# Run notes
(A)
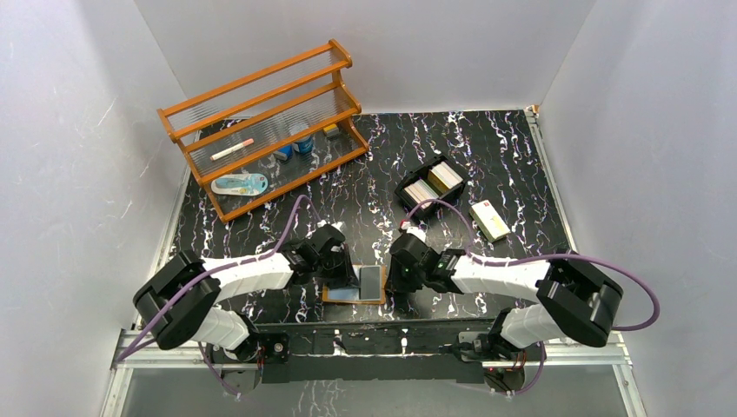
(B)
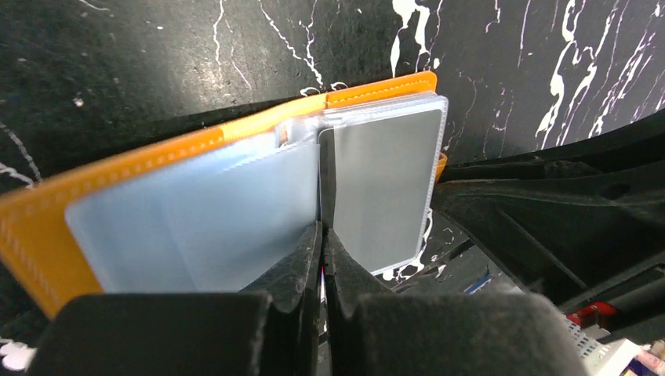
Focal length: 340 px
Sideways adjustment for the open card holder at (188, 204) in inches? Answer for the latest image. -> left 1.6 inches
